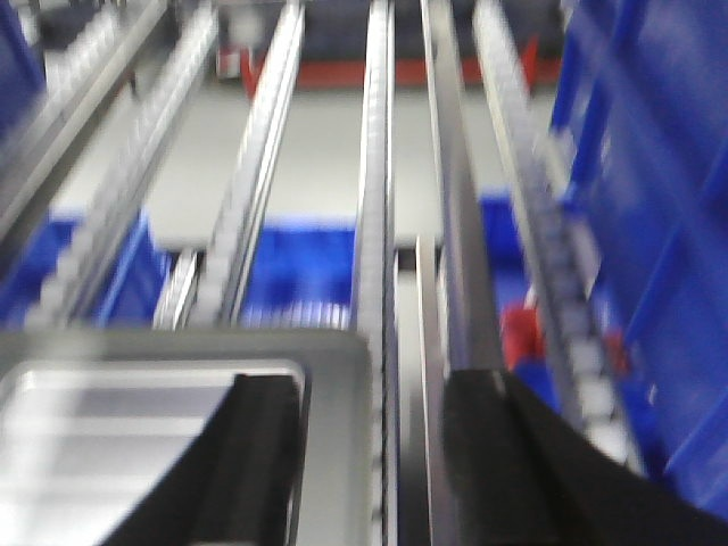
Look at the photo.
Find the distance between the spot at (77, 152) and the spot at (222, 524). Measure in metres. Roughly is fine. Use a full sentence.

Going straight from the spot at (77, 152) to the spot at (222, 524) covers 0.71 m.

Not the pixel distance, the real one: how far is the spot at (388, 393) from the spot at (276, 336)? Measure in metres. Roughly is fine. Use a full sentence.

Measured in 3D, the distance from the spot at (388, 393) to the spot at (276, 336) is 0.10 m.

Work out whether the spot at (77, 152) or the spot at (228, 224) is the more distant one. Use a full sentence.

In this photo, of the spot at (77, 152) and the spot at (228, 224), the more distant one is the spot at (77, 152).

